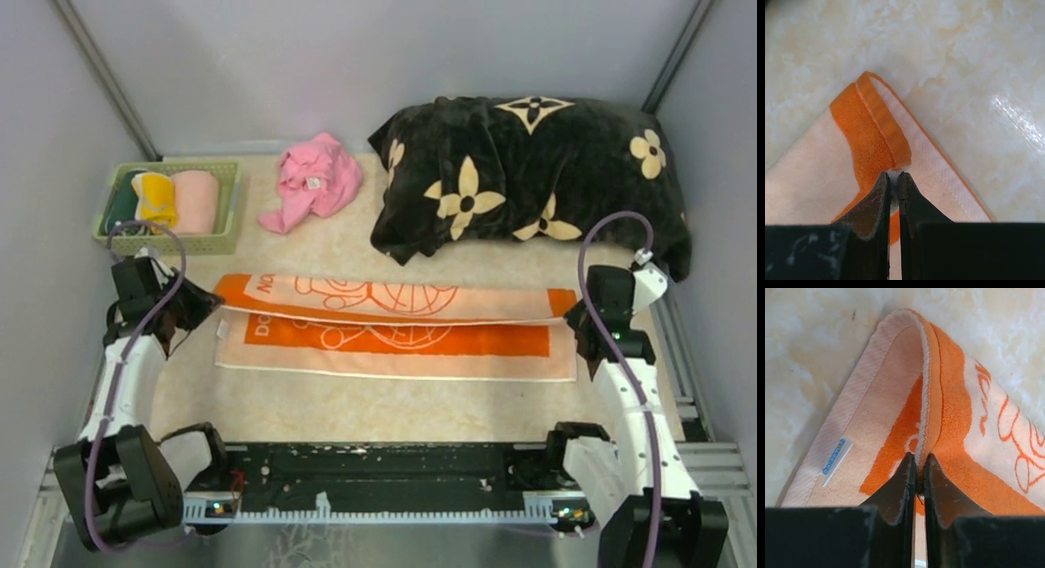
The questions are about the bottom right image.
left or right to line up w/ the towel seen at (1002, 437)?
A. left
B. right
B
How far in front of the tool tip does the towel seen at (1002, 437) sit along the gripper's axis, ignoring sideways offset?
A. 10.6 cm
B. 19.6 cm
A
